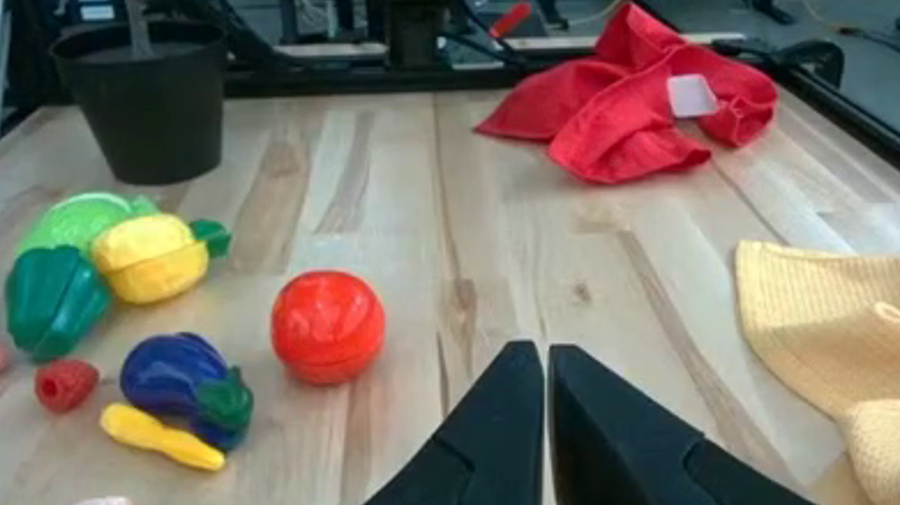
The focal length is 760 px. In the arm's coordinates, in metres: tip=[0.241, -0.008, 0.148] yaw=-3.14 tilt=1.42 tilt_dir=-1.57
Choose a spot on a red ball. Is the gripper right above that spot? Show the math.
Red ball: pixel (324, 323)
Spot straight below the gripper: below the picture
Offset right in the picture: about -0.087 m
Offset up in the picture: about 0.199 m
Picture right, in the arm's axes = (cos(yaw), sin(yaw)) = (cos(-3.14), sin(-3.14)) = (-1.000, -0.002)
Picture up, in the arm's axes = (-sin(yaw), cos(yaw)) = (0.002, -1.000)
Move = offset right * picture right + offset up * picture up = -0.087 * (-1.000, -0.002) + 0.199 * (0.002, -1.000) = (0.087, -0.199) m
Goal = tip + move = (0.241, -0.008) + (0.087, -0.199) = (0.328, -0.207) m
Distance to move = sqrt(0.087^2 + (-0.199)^2) = 0.217 m
Lined up (within 0.02 m)? 0.217 >= 0.02, so no
